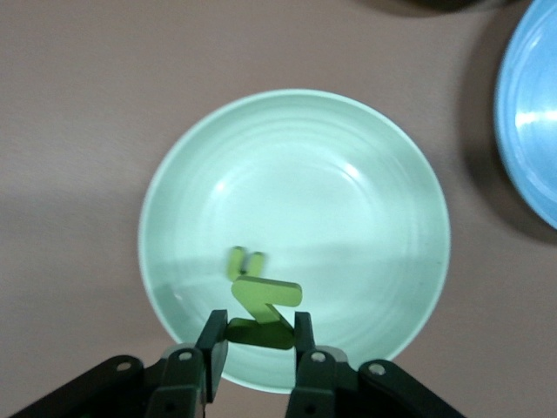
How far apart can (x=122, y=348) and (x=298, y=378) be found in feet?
0.64

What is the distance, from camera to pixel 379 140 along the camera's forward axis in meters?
0.21

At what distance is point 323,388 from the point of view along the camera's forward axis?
0.09 metres

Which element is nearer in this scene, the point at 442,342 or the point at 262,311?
the point at 262,311

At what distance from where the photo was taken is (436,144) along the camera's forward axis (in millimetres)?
234

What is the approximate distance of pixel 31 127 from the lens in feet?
0.74

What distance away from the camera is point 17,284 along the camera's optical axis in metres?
0.24

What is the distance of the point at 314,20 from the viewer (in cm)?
22.2

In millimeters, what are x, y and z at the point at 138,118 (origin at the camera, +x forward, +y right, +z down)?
(227, -96, -63)

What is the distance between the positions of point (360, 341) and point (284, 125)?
0.518ft

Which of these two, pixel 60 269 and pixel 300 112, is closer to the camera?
pixel 300 112

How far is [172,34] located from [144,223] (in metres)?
0.13

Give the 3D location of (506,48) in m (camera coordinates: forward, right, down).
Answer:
(0.227, 0.153, -0.112)

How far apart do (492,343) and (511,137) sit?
0.15 metres

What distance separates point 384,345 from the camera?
230 millimetres

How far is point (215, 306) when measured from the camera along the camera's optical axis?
0.773ft

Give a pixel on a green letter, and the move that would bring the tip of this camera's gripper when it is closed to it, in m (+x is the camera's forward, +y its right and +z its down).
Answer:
(265,311), offset (-0.017, 0.003, -0.019)

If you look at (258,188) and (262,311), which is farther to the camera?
(258,188)
